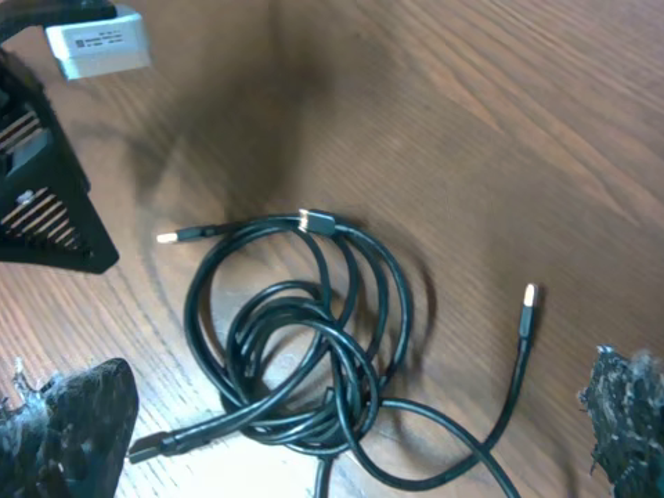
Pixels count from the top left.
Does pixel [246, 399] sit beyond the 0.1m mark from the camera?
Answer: yep
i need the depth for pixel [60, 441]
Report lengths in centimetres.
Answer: 7cm
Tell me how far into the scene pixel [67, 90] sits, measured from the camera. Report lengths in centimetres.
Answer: 41cm
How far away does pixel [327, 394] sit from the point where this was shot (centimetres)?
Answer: 27cm
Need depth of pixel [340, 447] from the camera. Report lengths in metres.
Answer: 0.26m
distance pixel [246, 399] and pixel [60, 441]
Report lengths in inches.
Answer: 8in
